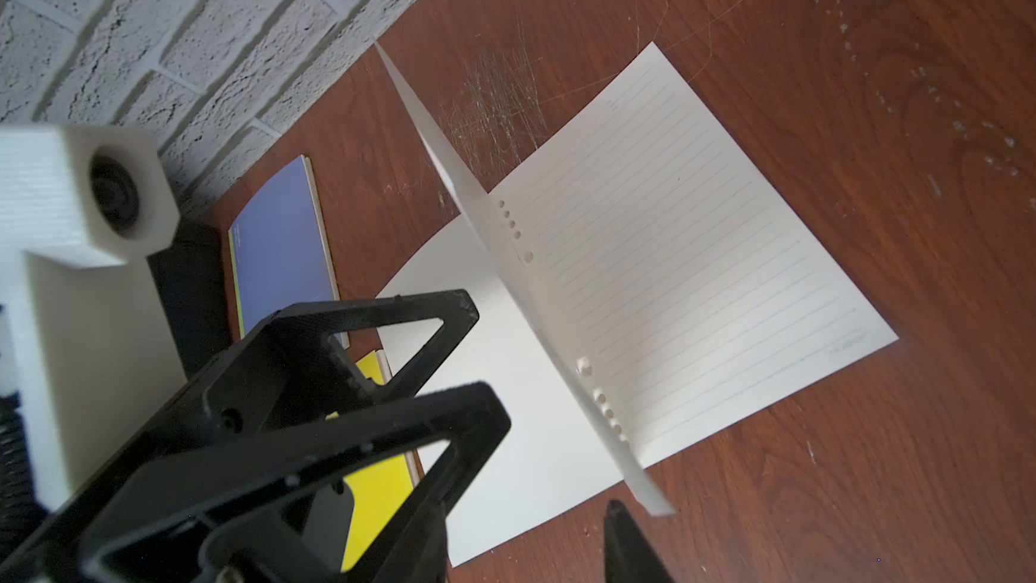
Should I advise someone starting from the purple notebook to search to the left in the image for the page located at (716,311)?
[A] yes
[B] no
=> B
A time-of-flight sensor at the camera times light round trips. Which gives the shorter round trip: the purple notebook or the page?
[A] the page
[B] the purple notebook
=> A
In a depth map from this camera where larger values mean farther, would the purple notebook have a larger value than the page?
[A] no
[B] yes
=> B
Suppose a bug flipped the camera feed horizontally. Would the page then show up to the right or left of the purple notebook?
[A] left
[B] right
=> A
